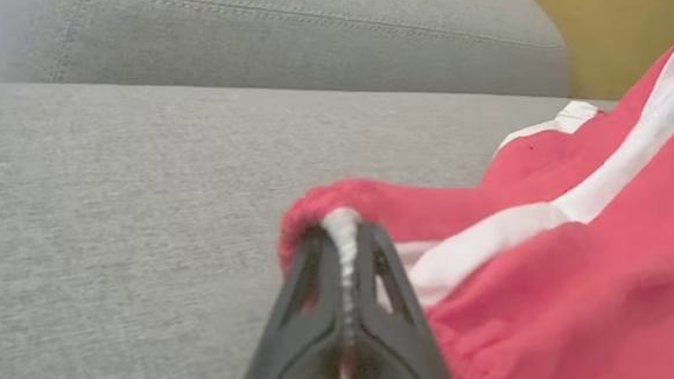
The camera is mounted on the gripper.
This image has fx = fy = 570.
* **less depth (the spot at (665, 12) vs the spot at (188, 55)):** spot at (188, 55)
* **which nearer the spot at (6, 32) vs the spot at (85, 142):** spot at (85, 142)
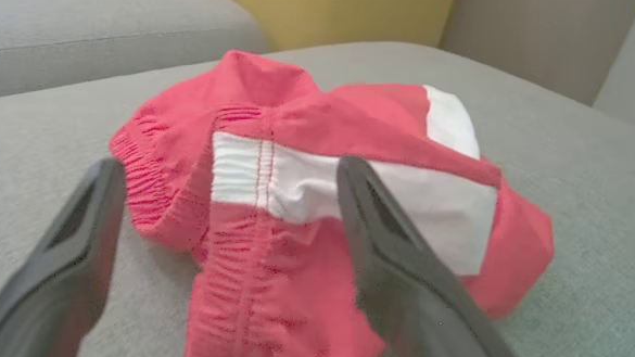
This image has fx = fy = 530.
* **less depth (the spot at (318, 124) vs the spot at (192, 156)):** spot at (318, 124)
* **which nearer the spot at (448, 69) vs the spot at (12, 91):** spot at (12, 91)
